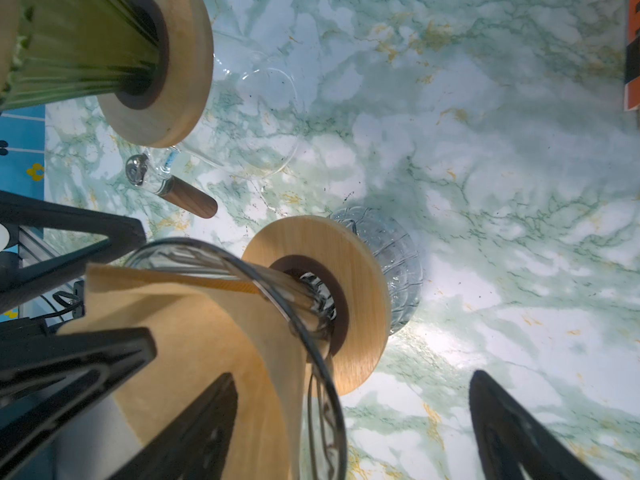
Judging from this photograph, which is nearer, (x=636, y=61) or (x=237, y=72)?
(x=636, y=61)

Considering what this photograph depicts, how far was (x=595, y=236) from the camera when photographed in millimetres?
161

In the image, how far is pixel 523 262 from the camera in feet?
0.61

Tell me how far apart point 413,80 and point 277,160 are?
0.477 ft

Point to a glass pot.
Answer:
(253, 104)

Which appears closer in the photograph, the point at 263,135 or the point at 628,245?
the point at 628,245

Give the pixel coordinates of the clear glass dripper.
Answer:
[316, 352]

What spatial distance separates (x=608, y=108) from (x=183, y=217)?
420mm

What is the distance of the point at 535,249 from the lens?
18.0cm

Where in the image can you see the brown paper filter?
(212, 332)

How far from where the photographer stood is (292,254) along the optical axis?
0.509 ft

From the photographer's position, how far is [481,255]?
199 mm

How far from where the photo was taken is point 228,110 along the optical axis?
11.98 inches

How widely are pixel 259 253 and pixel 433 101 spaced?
17.0cm

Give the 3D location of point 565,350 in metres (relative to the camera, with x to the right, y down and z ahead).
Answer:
(0.181, 0.077, 0.179)

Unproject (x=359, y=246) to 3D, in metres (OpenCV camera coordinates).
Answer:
(0.022, 0.003, 0.138)

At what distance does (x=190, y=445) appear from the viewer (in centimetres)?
7.5

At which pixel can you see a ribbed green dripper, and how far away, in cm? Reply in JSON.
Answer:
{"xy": [83, 45], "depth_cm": 12.8}

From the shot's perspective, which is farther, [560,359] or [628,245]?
[560,359]

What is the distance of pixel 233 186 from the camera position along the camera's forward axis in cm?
31.6

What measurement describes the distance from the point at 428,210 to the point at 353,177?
7.2cm
